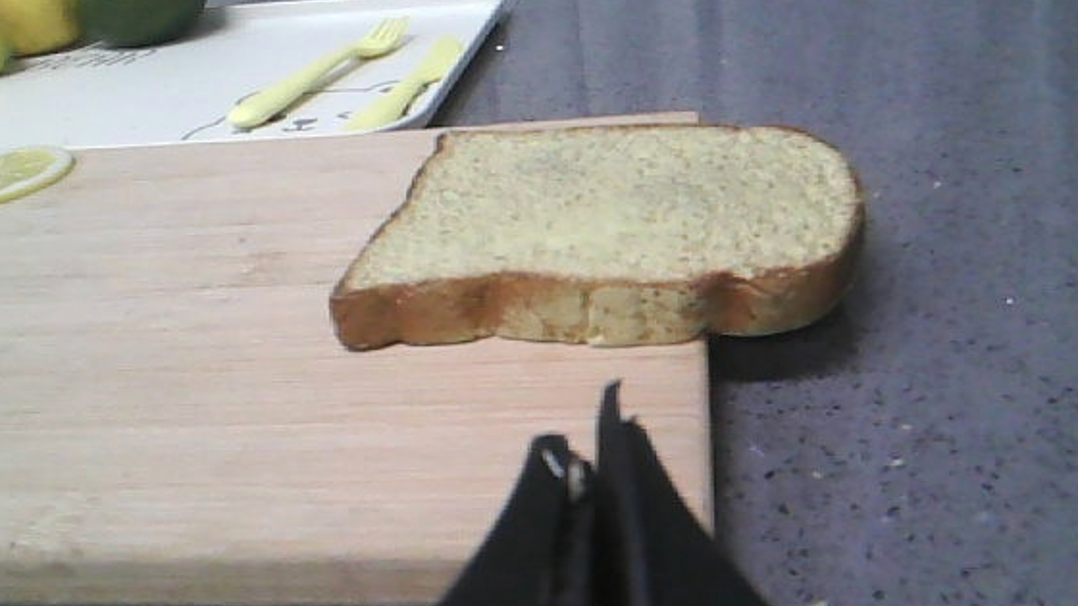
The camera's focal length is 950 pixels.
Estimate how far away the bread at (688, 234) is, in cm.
26.7
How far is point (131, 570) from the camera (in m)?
0.199
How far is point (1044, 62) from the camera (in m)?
0.446
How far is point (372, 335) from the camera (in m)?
0.256
